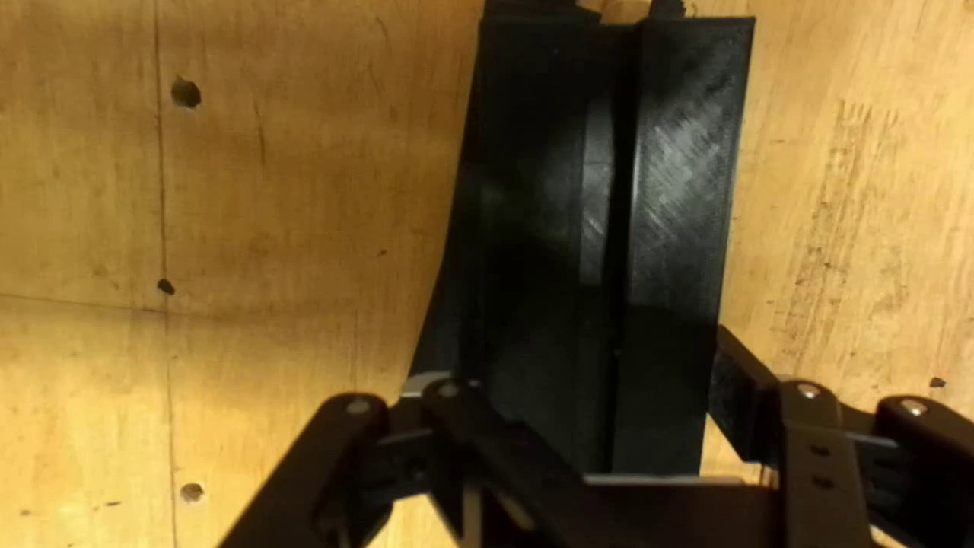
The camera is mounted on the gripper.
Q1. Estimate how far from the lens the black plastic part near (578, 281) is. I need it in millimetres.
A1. 146

